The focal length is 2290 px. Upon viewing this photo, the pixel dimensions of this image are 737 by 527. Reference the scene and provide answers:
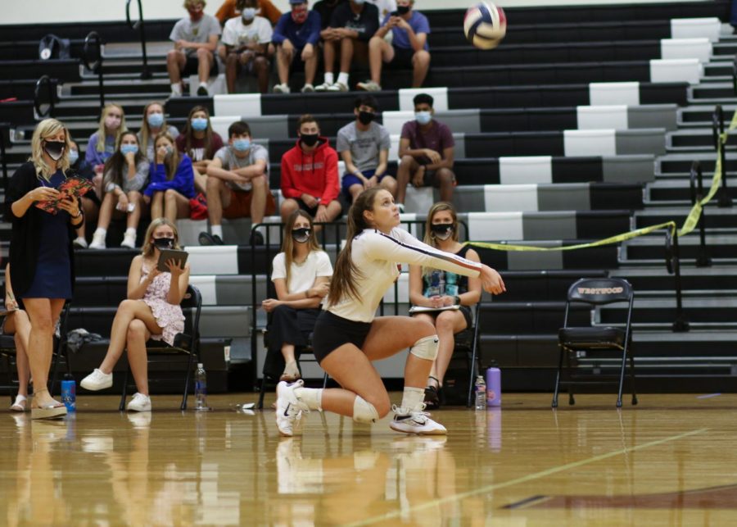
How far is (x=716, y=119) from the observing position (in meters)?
17.9

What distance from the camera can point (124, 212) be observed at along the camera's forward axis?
60.6ft

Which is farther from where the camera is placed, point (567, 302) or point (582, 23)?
point (582, 23)

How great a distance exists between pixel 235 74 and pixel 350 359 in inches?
457

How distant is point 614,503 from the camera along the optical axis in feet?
21.0

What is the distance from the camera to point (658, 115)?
65.9ft

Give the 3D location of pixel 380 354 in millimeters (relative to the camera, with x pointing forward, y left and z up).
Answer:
(10575, -55, -421)

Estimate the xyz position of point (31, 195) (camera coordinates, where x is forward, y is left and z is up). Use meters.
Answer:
(12.56, 1.85, 0.37)

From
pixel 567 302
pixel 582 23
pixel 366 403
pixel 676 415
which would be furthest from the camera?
pixel 582 23

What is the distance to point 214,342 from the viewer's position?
53.6ft

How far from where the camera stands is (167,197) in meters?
18.0

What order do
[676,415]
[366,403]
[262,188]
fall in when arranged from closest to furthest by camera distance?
[366,403], [676,415], [262,188]

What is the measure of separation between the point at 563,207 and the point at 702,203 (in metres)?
1.75

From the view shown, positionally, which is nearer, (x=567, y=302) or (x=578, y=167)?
(x=567, y=302)

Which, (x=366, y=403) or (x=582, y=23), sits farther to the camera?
(x=582, y=23)

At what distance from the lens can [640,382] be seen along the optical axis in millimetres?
15661

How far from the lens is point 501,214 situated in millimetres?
17950

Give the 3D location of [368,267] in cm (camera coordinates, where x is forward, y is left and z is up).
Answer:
(1029, 0, -2)

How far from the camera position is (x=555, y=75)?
2133 cm

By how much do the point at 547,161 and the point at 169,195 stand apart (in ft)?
10.7

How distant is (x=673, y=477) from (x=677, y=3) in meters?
15.9

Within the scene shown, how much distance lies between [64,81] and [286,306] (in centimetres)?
1007

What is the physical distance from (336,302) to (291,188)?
7694 millimetres
